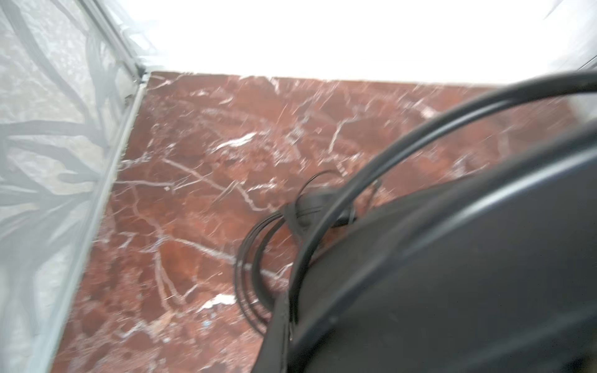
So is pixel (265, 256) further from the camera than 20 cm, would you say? Yes.
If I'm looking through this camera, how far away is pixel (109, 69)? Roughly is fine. 47 cm.
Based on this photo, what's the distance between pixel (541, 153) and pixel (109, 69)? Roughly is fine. 68 cm.
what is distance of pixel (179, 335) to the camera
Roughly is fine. 31 cm.
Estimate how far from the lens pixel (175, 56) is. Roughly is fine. 52 cm.
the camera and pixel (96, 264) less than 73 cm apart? Yes.
